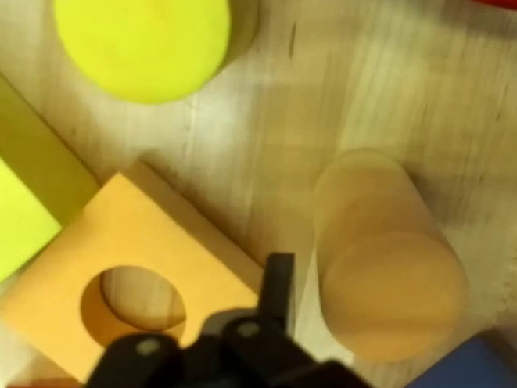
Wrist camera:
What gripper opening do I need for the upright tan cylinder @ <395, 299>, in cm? 3.5 cm
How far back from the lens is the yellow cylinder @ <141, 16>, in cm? 12.2 cm
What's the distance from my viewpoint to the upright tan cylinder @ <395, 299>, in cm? 14.5 cm
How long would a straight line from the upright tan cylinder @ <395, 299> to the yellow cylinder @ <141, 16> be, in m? 0.088 m
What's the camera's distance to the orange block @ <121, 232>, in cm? 19.6 cm
